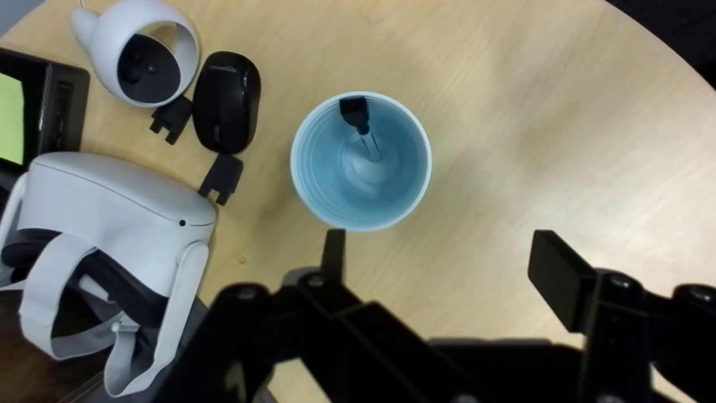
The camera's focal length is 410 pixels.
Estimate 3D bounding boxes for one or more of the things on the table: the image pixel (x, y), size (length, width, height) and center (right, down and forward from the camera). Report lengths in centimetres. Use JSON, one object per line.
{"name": "black computer mouse", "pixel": [226, 97], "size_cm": [9.1, 5.9, 3.3], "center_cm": [-12.4, -9.3, 39.5]}

